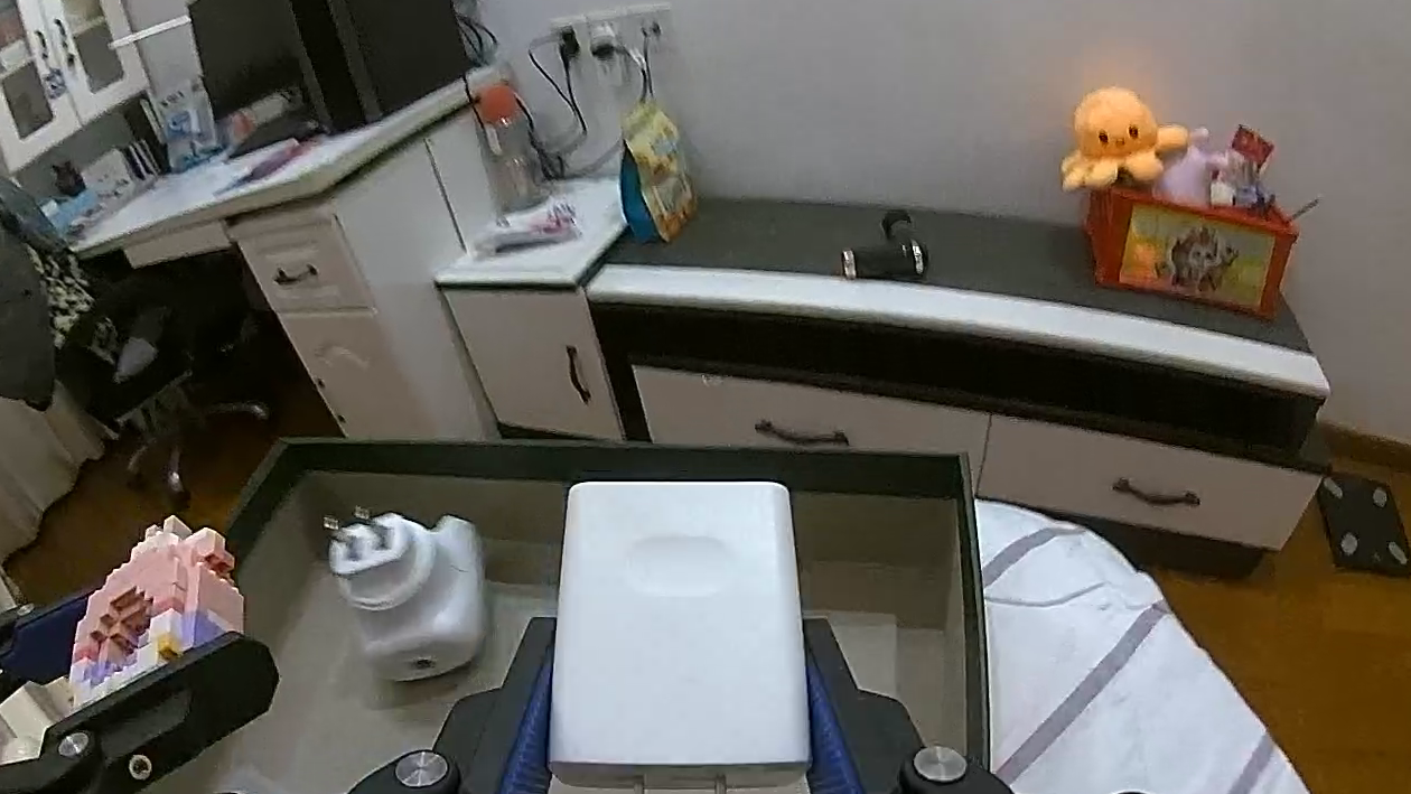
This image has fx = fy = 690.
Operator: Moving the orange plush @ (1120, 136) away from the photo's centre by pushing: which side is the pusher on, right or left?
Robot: left
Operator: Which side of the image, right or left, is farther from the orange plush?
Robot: left
